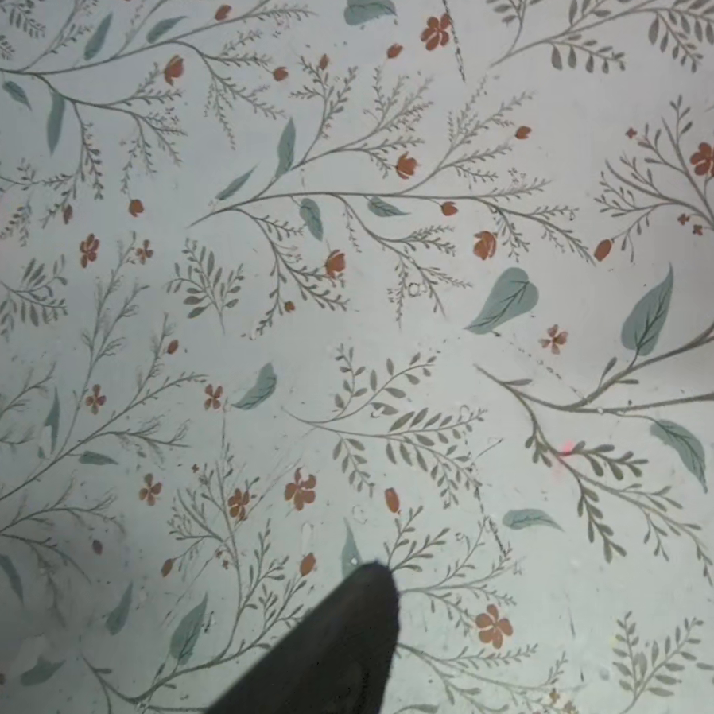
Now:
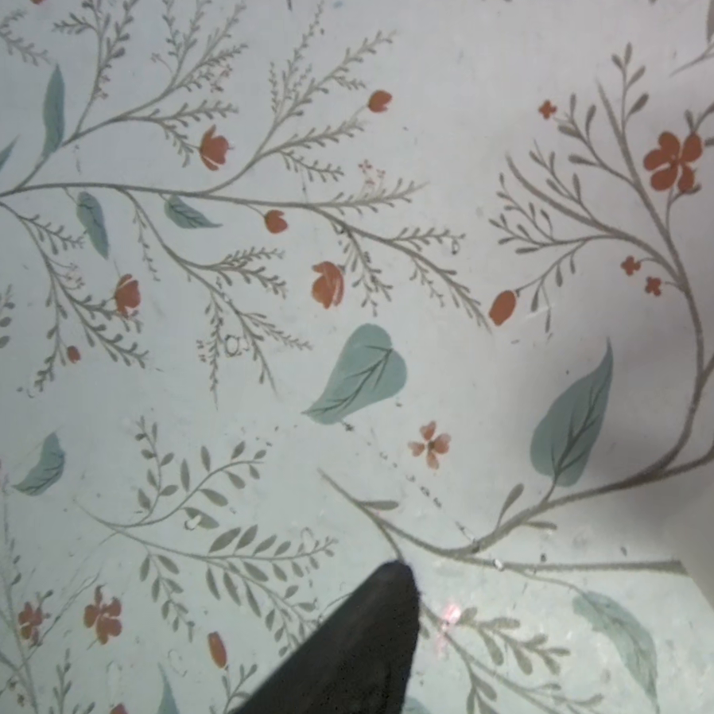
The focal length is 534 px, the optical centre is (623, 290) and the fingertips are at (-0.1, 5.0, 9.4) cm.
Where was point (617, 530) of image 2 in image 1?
[677, 378]
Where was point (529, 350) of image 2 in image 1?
[620, 274]
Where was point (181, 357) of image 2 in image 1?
[375, 300]
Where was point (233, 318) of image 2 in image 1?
[415, 272]
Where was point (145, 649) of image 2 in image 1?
[333, 509]
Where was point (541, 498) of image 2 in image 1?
[628, 364]
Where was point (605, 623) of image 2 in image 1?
[671, 438]
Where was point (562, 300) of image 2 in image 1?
[641, 242]
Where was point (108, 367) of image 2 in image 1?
[317, 313]
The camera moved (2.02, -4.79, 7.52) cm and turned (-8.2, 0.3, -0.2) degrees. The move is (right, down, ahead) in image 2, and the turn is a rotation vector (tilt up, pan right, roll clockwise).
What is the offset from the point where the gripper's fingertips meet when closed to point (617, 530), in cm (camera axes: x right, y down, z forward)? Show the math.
In image 1: (677, 378)
Lens distortion: small
With the camera's turn undone = (677, 378) rotated by (8.2, -0.3, 0.2) degrees = (673, 301)
Parallax in y = 301 − 530 = -229 px
Pixels from centre = 301 − 290 = 11 px
Depth = (focal length × move down − pixels from centre × move ahead) / parallax = (534 × (-4.79) − 11 × 7.52) / (-229) = (-2557.86 − 82.72) / (-229) = -2640.58 / (-229) = 11.5 cm
Right of the camera ≈ -0.1 cm
Down from the camera ≈ 4.8 cm
Offset = (right, down, depth) − fingertips = (-0.1, 4.8, 11.5) − (-0.1, 5.0, 9.4) = (0.0, -0.2, 2.1) cm
Would closing now pinch that exact spot? no
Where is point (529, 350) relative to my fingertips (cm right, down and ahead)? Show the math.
In image 1: (620, 274)
Lens distortion: small
With the camera's turn undone = (620, 274) rotated by (8.2, -0.3, 0.2) degrees = (617, 197)
Parallax in y = 197 − 350 = -153 px
Pixels from centre = 197 − 290 = -93 px
Depth = (focal length × move down − pixels from centre × move ahead) / parallax = (534 × (-4.79) − (-93) × 7.52) / (-153) = (-2557.86 − (-699.36)) / (-153) = -1858.5 / (-153) = 12.1 cm
Right of the camera = (x − centre x) × depth / focal length = (529 − 623) × 12.1 / 534 = -2.1 cm
Down from the camera = (y − centre y) × depth / focal length = (350 − 290) × 12.1 / 534 = 1.4 cm
Offset = (right, down, depth) − fingertips = (-2.1, 1.4, 12.1) − (-0.1, 5.0, 9.4) = (-2.0, -3.6, 2.7) cm
Would closing now pinch that exact spot? no
